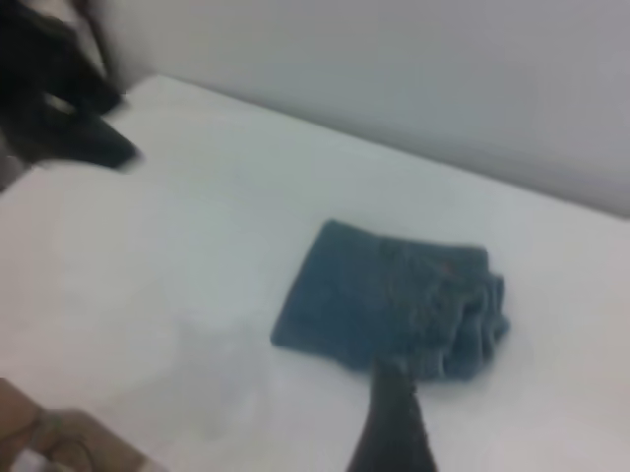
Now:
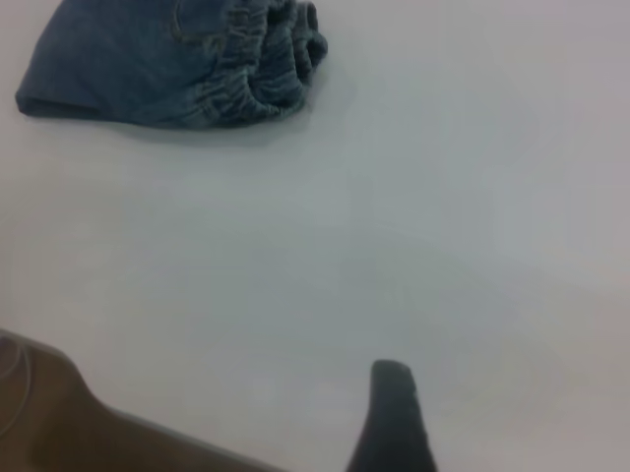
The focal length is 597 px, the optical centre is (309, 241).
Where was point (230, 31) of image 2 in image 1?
[433, 313]
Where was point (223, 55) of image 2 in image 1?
[425, 332]
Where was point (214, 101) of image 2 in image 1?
[414, 371]
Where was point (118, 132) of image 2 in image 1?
[337, 370]
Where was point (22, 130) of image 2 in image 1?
[269, 357]
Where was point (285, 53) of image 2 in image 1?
[474, 342]
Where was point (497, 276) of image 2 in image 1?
out of view
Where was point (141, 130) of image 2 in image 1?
[354, 371]
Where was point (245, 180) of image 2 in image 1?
[432, 435]
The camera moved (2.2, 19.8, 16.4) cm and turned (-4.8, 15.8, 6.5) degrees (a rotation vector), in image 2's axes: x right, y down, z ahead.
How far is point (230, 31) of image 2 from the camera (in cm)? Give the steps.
Match in image 1: (433, 313)
Lens distortion: small
With the camera's turn undone = (433, 313) rotated by (4.8, -15.8, -6.5) degrees = (271, 257)
Parallax in y = 257 − 31 = 226 px
Pixels from centre = 257 − 241 = 16 px
Depth = (focal length × move down − pixels from centre × move ahead) ÷ parallax = (597 × 19.8 − 16 × 16.4) ÷ 226 = (11820.6 − 262.4) ÷ 226 = 11558.2 ÷ 226 = 51.1 cm
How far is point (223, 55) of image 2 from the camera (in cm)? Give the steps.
Match in image 1: (425, 332)
Lens distortion: small
With the camera's turn undone = (425, 332) rotated by (4.8, -15.8, -6.5) degrees = (265, 276)
Parallax in y = 276 − 55 = 221 px
Pixels from centre = 276 − 241 = 35 px
Depth = (focal length × move down − pixels from centre × move ahead) ÷ parallax = (597 × 19.8 − 35 × 16.4) ÷ 221 = (11820.6 − 574) ÷ 221 = 11246.6 ÷ 221 = 50.9 cm
